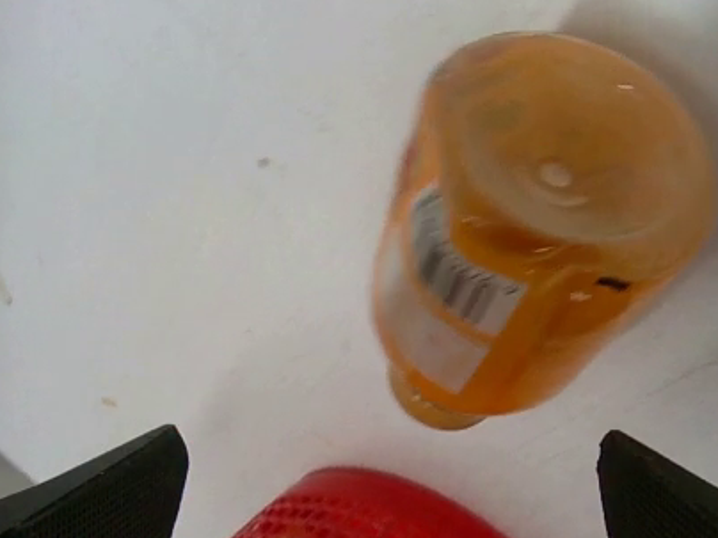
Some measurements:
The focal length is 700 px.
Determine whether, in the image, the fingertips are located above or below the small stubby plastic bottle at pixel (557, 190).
below
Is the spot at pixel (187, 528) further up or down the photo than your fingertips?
down
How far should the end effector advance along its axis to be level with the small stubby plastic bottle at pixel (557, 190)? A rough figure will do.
about 3 centimeters
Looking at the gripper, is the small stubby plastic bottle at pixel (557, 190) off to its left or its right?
right
